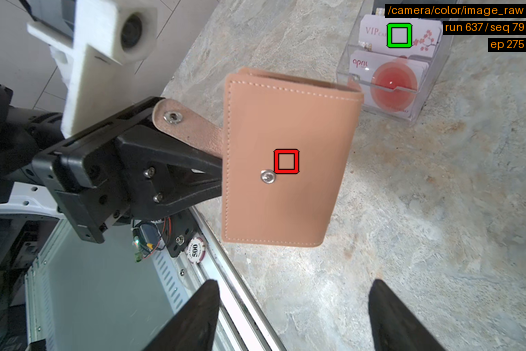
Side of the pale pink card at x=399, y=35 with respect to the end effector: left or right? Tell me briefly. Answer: Should be right.
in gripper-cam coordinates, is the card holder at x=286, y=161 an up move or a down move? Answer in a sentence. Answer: Move up in the image.
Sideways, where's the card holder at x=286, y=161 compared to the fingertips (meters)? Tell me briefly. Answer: Should be 0.004 meters to the left.
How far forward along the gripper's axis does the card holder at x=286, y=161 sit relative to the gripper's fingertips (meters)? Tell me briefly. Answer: About 0.057 meters along the axis.
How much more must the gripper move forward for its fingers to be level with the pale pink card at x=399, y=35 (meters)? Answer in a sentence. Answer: I'd say 0.230 meters.
